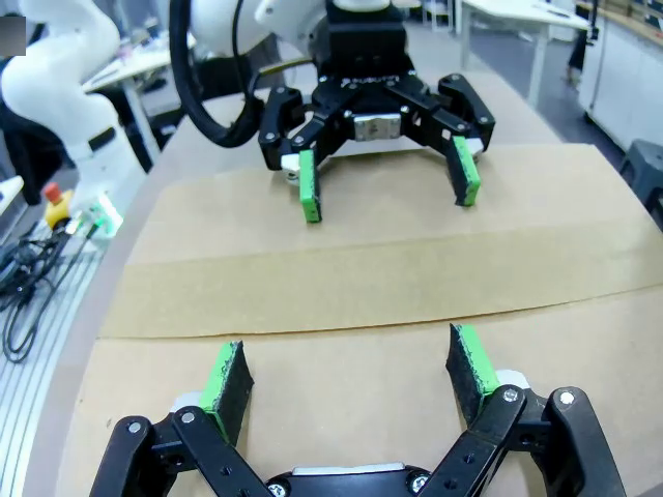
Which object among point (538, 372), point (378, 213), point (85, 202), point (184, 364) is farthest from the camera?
point (85, 202)

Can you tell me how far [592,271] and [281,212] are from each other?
17.7cm

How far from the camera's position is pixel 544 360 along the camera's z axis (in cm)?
12.4

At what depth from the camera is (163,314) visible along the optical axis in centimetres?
18.0

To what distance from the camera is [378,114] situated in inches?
9.14

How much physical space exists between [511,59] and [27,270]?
3.593 meters

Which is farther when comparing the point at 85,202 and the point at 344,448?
the point at 85,202

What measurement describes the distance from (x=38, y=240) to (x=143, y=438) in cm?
79.3

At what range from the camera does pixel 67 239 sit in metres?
0.582

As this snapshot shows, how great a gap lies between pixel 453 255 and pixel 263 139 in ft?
0.425

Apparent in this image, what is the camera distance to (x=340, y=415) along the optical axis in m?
0.134

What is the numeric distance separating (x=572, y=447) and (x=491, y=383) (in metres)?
0.031

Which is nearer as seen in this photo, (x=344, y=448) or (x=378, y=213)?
(x=344, y=448)

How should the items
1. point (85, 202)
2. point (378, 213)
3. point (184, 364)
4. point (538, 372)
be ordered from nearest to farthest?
point (538, 372) → point (184, 364) → point (378, 213) → point (85, 202)

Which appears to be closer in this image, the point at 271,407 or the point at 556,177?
the point at 271,407

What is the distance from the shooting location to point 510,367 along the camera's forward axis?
0.126 metres

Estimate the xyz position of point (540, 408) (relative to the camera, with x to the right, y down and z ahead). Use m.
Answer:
(0.057, 0.041, 0.086)

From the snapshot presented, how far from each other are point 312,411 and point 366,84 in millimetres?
208

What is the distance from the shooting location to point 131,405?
0.145 m

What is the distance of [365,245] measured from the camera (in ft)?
0.636

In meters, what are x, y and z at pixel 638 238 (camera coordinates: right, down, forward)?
(0.178, -0.011, 0.168)

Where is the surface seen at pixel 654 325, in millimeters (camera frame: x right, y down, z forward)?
(142, 30, 121)

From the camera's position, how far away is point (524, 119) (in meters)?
0.493
